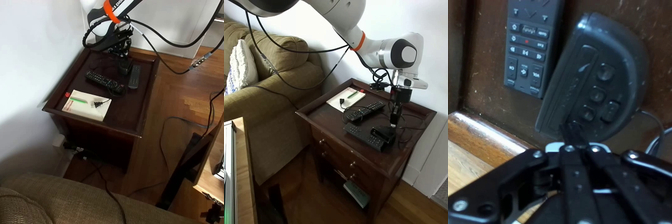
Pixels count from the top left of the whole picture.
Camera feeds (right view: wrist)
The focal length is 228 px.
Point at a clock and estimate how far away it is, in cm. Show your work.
Pixel: (594, 82)
Opposite edges: (556, 67), (641, 102)
Apparent span = √((641 − 556)² + (102 − 67)²) = 92 px
Real span ≈ 6.3 cm
Depth = focal length × real span ÷ apparent span = 228 × 6.3 ÷ 92 = 15.6 cm
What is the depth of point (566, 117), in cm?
17.1
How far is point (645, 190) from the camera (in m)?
0.087
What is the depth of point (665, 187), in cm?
10.6
